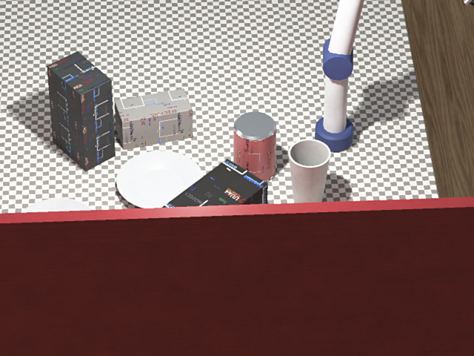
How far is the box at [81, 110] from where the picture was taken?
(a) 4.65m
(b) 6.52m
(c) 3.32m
(c) 3.32m
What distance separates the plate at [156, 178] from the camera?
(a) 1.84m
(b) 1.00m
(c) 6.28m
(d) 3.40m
(d) 3.40m
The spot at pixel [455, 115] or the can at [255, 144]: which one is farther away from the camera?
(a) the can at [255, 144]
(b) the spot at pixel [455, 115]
(b) the spot at pixel [455, 115]
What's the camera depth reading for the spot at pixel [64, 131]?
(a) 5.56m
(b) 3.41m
(b) 3.41m
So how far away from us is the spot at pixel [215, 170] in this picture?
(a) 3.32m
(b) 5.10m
(a) 3.32m
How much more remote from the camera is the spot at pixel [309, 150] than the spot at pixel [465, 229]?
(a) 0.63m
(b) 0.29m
(a) 0.63m
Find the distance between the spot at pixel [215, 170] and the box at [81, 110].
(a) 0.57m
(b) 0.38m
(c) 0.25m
(c) 0.25m
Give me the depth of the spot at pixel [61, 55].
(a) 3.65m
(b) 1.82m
(a) 3.65m
